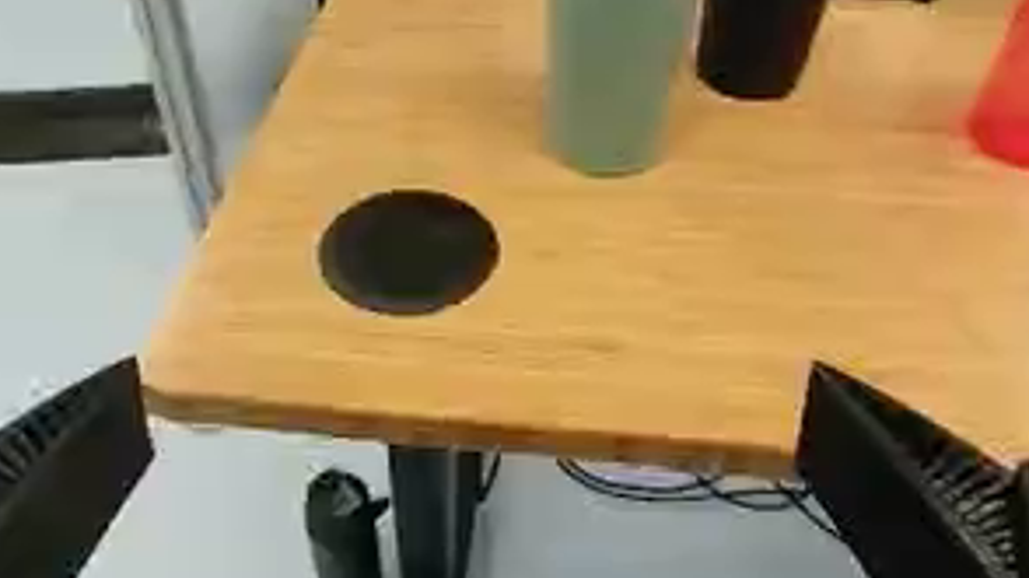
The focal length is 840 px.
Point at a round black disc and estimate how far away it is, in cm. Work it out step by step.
Pixel: (400, 253)
Endpoints: (320, 252), (498, 252)
Size in the image = 498 - 320 = 178 px
Real size ≈ 9.5 cm
Distance from the camera = focal length · real size / size in the image = 840 · 9.5 / 178 = 44.8 cm
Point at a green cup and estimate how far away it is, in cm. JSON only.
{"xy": [610, 19], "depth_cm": 42.0}
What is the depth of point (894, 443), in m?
0.15
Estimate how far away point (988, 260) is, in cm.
43.9
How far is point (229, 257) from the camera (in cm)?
44.8
